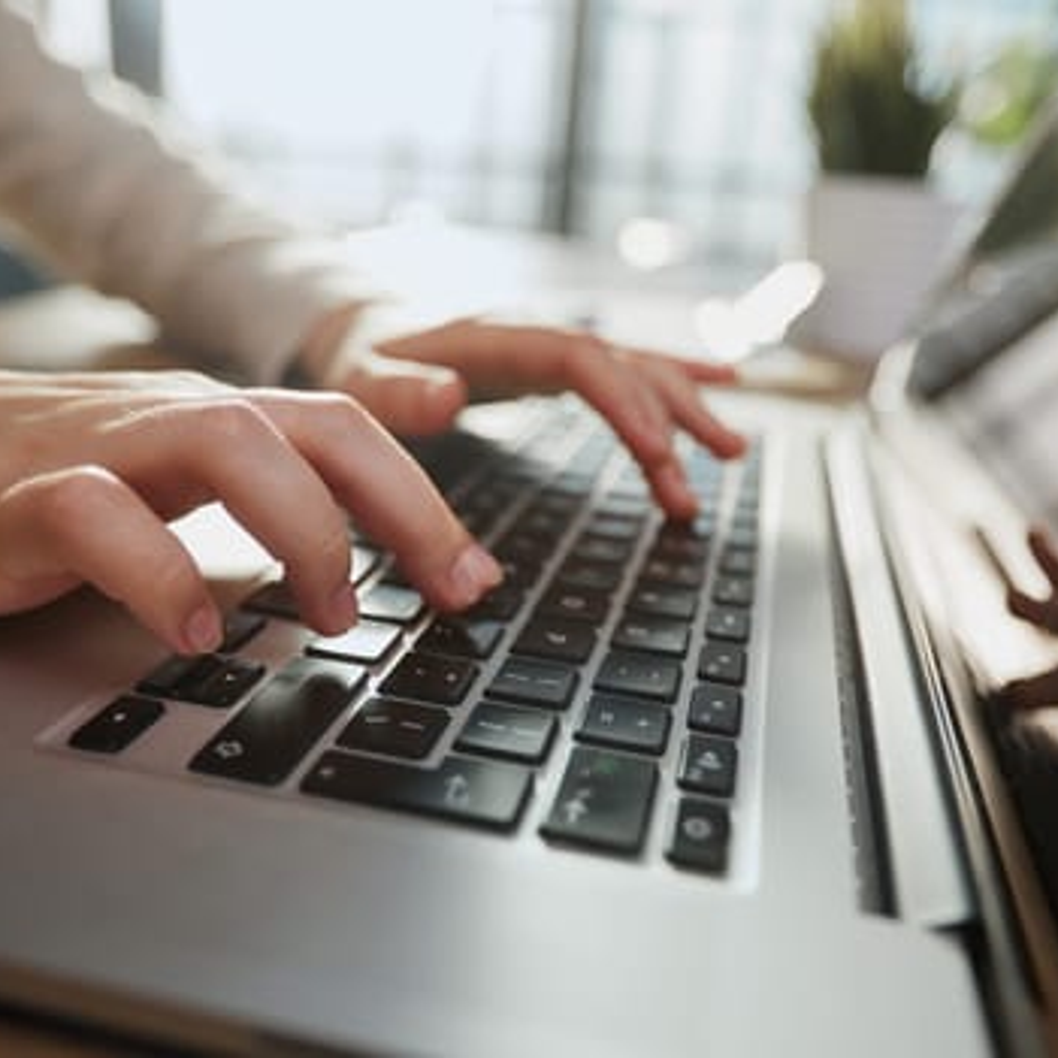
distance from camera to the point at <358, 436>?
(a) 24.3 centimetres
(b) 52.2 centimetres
(a)
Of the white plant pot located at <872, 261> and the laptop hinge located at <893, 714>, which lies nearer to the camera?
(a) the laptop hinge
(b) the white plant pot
(a)
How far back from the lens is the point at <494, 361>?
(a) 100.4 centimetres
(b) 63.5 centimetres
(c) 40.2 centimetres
(c)
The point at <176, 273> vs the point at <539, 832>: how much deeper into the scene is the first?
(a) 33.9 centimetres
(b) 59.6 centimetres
(a)
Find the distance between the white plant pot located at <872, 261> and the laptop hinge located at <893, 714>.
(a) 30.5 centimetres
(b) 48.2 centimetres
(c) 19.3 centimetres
(b)
